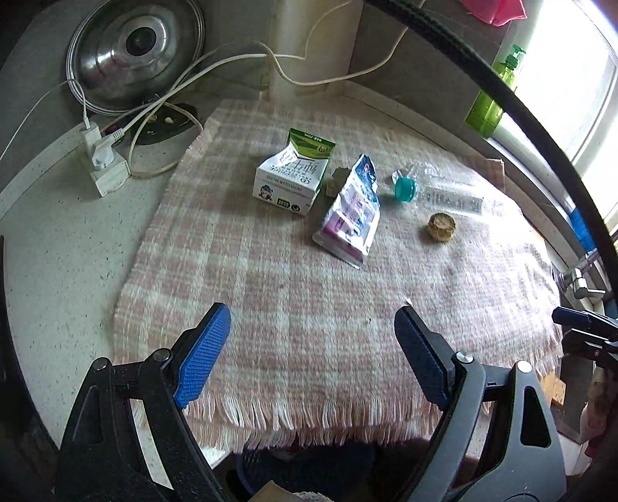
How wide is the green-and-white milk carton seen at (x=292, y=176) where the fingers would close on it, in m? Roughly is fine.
It's about 0.06 metres across.
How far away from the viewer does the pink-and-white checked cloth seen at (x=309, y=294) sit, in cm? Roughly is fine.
21 centimetres or so.
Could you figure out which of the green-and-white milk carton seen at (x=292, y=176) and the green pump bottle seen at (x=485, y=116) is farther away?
The green pump bottle is deeper.
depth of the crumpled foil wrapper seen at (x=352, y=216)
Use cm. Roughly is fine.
Close to 25 centimetres.
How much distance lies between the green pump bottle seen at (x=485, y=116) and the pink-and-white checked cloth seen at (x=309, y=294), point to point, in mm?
They're about 617 millimetres apart.
